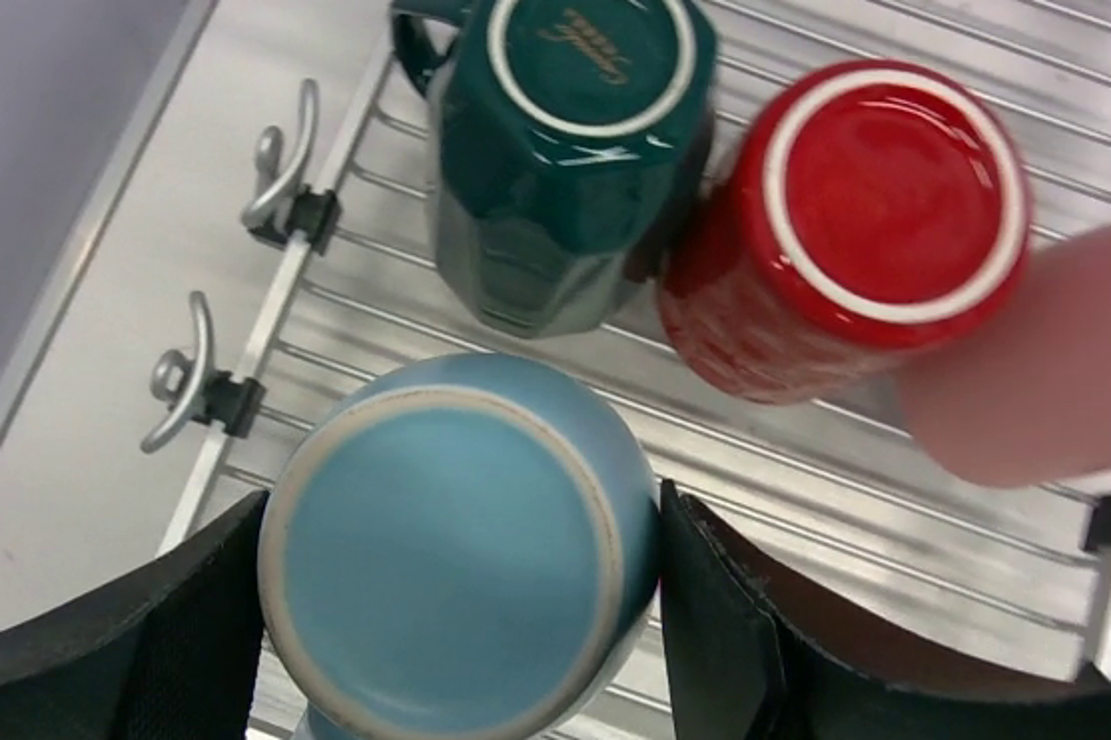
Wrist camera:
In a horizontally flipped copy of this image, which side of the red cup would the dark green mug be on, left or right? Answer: right
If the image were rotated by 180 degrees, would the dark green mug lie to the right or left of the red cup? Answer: right
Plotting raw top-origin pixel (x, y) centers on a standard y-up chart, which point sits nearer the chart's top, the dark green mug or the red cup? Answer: the red cup
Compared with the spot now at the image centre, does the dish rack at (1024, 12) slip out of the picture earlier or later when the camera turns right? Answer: later
